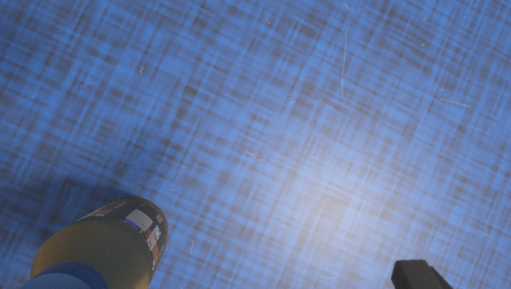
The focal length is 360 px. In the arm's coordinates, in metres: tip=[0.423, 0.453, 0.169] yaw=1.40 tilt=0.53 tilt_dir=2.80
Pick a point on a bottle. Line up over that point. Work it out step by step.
Bottle: at (104, 249)
Spot straight below the gripper: (204, 192)
Error right in the picture ≈ -0.040 m
Error up in the picture ≈ -0.010 m
Picture right, in the arm's axes = (cos(yaw), sin(yaw)) = (cos(1.40), sin(1.40)) = (0.170, 0.985)
Picture up, in the arm's axes = (-sin(yaw), cos(yaw)) = (-0.985, 0.170)
Move = error right × picture right + error up × picture up = -0.040 × (0.170, 0.985) + (-0.010) × (-0.985, 0.170) = (0.003, -0.041) m
New position = tip + move = (0.423, 0.453) + (0.003, -0.041) = (0.426, 0.412) m
Distance to move = √(0.003² + (-0.041)²) = 0.041 m
Lined up before moving (within 0.02 m)? 0.041 ≥ 0.02, so no
